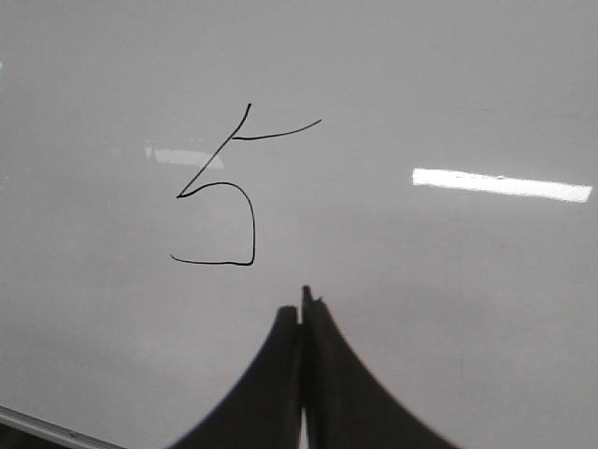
- From where this photo was taken, how far away is pixel x=476, y=396 in mm? A rough figure will do. Format: JSON
- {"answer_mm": 348}
- Along the optical axis, what's the offset from pixel x=462, y=335 to pixel x=115, y=39 in mm? A rough figure will do. Format: JSON
- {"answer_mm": 97}
- How far into the scene is pixel x=411, y=308, counting from the camera in mm? A rough figure will do. Format: JSON
- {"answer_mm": 363}
- Give the depth of pixel x=323, y=298 relative to the camera. Give it in mm. A rough figure will do. Format: JSON
- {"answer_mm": 386}
- Depth to pixel x=121, y=140, please. Give it in mm. A rough figure will do. Format: JSON
- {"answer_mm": 448}
